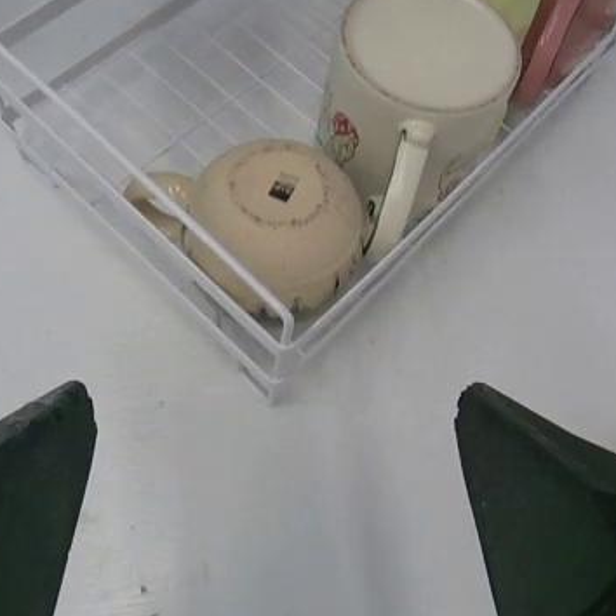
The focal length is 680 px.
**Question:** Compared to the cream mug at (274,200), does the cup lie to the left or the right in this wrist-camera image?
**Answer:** Right

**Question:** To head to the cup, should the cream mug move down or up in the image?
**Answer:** Up

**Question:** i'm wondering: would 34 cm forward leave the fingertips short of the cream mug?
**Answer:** No

